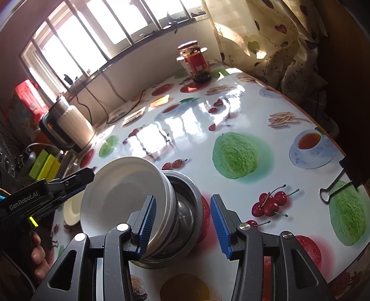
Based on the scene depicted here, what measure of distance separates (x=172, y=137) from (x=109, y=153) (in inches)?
8.30

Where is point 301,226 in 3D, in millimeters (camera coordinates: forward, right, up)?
(112, 133, -83)

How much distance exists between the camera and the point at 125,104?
638 millimetres

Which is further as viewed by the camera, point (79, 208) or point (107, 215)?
point (79, 208)

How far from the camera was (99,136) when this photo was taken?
520 millimetres

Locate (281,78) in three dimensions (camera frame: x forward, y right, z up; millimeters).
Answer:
(409, 349, 267)

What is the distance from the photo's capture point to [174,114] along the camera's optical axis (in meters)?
0.367

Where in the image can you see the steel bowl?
[187,213]

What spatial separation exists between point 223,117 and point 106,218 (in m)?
0.261

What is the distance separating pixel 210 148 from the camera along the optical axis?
0.806ft

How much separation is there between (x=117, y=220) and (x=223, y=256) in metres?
0.129

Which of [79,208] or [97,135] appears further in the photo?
[97,135]

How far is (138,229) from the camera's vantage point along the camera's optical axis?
0.071 meters

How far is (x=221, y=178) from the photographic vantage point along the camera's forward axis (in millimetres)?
201

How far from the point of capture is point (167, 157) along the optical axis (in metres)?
0.275

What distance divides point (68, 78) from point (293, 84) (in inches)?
40.20

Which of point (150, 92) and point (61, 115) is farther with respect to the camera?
point (150, 92)

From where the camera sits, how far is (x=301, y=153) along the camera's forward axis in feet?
0.545
